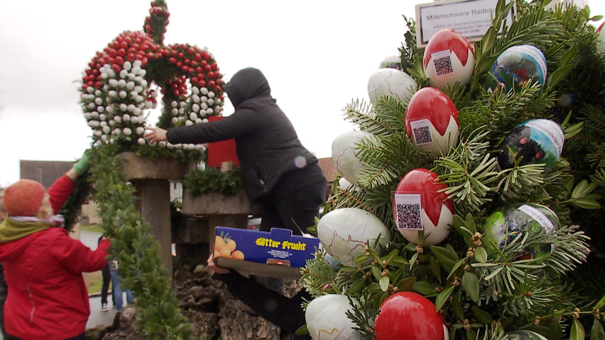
In camera coordinates, the egg with landscape painting at (x=518, y=227) has a depth of 46.0 cm.
The real-world distance between the point at (x=491, y=152) and the red and white egg at (x=422, y=207) is approximately 7.3 cm.
Looking through the camera, the white painted egg at (x=350, y=233) is about 51.7 cm away.
Measured from the camera, the red and white egg at (x=422, y=207) is 47.5 cm away.
The point at (x=491, y=152) sits 48.7 cm from the camera.
The point at (x=468, y=63) lies at roughly 52.6 cm from the camera.
